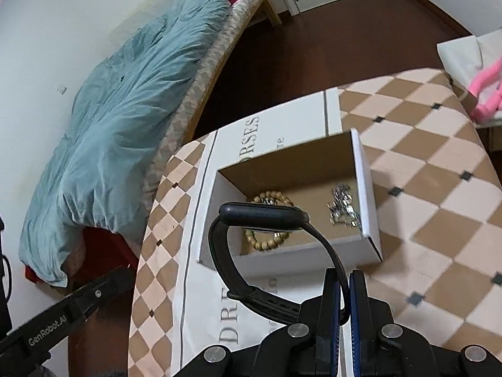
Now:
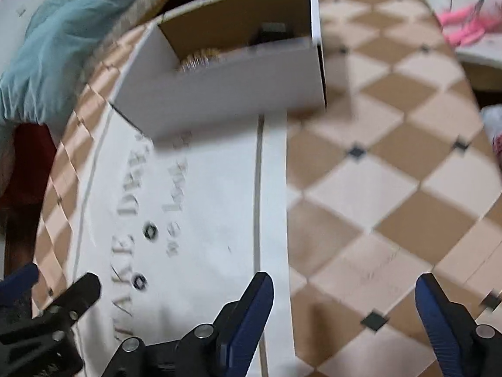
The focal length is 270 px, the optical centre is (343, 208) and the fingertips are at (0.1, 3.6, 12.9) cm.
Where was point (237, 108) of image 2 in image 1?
[310, 268]
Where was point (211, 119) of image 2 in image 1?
[291, 271]
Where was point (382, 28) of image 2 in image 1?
[425, 157]
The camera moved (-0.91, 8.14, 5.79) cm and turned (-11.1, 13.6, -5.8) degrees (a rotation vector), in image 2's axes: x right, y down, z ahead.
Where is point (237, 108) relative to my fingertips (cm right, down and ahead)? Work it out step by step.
Same point in image 1: (310, 268)
Lens distortion: too large to triangulate
Estimated depth: about 19.5 cm
Right of the camera: about -8.5 cm
Down from the camera: about -8.1 cm
From the fingertips = (right, down, depth) - fingertips = (-8.5, -8.1, 19.5) - (0.1, 3.6, 12.9) = (-8.6, -11.7, 6.6) cm
If I closed now, would that point be between the fingertips? no
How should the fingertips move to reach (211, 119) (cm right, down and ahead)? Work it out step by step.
Same point in image 1: (291, 271)
Lens distortion: too large to triangulate
Estimated depth: about 20.3 cm
Right of the camera: about -11.4 cm
Down from the camera: about -7.7 cm
From the fingertips = (right, down, depth) - fingertips = (-11.4, -7.7, 20.3) - (0.1, 3.6, 12.9) = (-11.5, -11.3, 7.4) cm
If I closed now, would that point be between the fingertips? no
